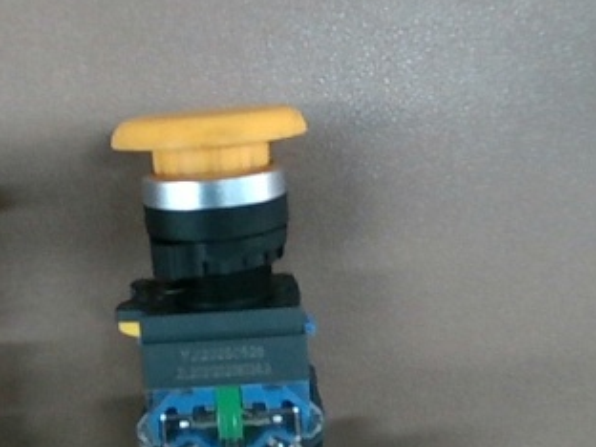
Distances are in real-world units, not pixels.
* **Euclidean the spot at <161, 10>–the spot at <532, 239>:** 99 mm
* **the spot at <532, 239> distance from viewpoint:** 174 mm
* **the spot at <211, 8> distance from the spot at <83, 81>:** 33 mm
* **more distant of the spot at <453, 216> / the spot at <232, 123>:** The spot at <453, 216>
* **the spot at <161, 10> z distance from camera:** 162 mm
